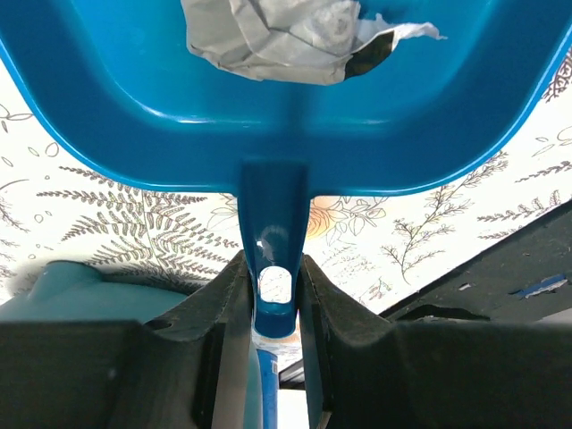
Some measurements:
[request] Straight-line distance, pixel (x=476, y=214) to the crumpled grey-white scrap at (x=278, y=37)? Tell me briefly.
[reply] Roughly 138 millimeters.
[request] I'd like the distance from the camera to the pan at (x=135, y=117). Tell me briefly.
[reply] Its depth is about 107 millimeters.
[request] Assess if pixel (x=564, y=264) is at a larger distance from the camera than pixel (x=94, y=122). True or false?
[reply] True
